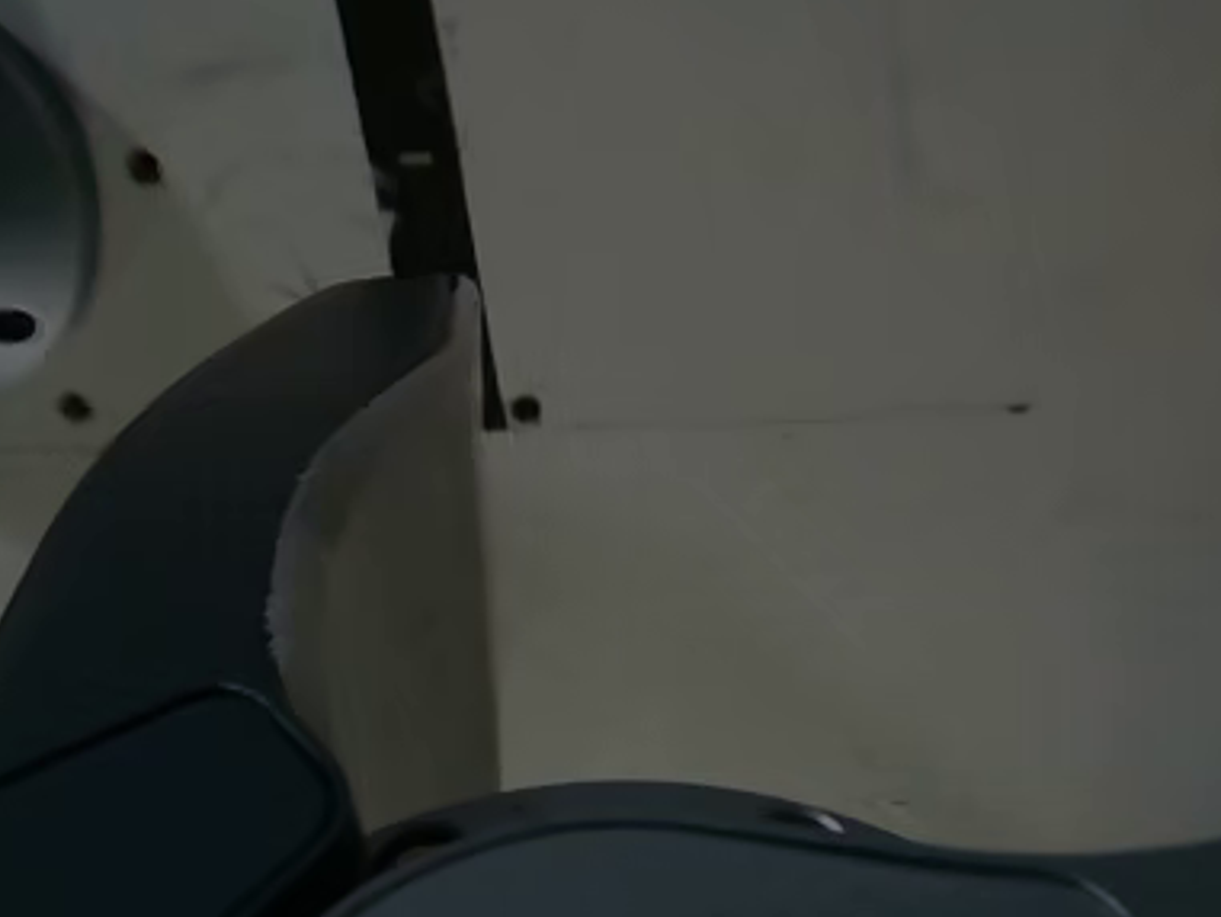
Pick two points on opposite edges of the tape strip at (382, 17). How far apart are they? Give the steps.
Real size ≈ 1.9 cm
Edge pixels: (345, 25), (433, 7)
Apparent size = √((433 - 345)² + (25 - 7)²) = 90 px
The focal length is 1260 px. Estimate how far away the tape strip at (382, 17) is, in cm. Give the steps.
Distance from the camera = focal length × real size / apparent size = 1260 × 1.9 / 90 = 26.6 cm
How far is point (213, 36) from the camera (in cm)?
26.7
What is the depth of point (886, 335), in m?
0.275
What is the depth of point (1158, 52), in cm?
23.8
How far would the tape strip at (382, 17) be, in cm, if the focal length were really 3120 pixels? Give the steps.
Distance from the camera = focal length × real size / apparent size = 3120 × 1.9 / 90 = 65.9 cm
